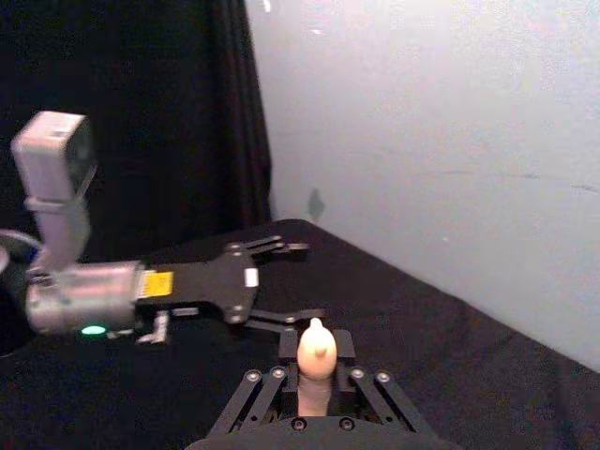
(1) Looking at the yellow label, how wide is it? Use mm.
Solution: 23 mm
(2) distance from camera to the yellow label? Use mm.
Solution: 304 mm
